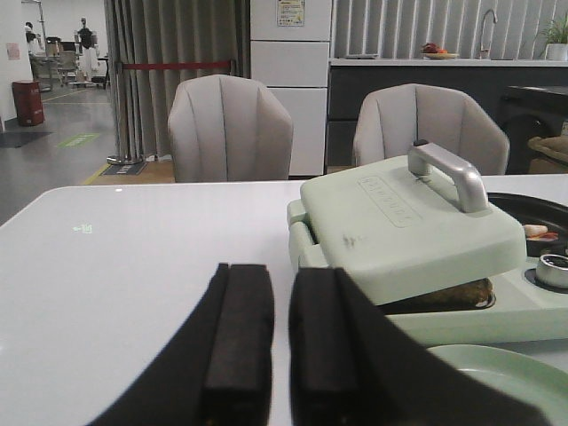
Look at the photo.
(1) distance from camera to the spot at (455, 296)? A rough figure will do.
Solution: 38 centimetres
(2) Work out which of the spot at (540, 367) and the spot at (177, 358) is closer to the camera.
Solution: the spot at (177, 358)
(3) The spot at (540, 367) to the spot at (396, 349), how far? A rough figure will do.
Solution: 36 centimetres
